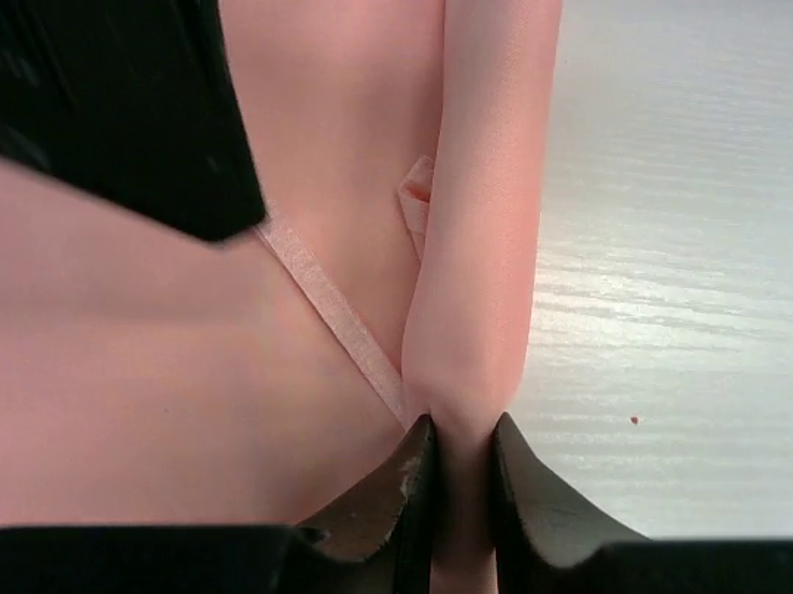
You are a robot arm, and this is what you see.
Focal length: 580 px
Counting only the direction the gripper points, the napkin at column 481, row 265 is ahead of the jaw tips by 3 centimeters.
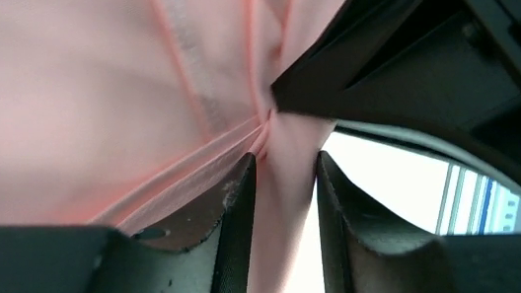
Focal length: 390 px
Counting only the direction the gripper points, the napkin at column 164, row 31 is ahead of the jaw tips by 2 centimeters.
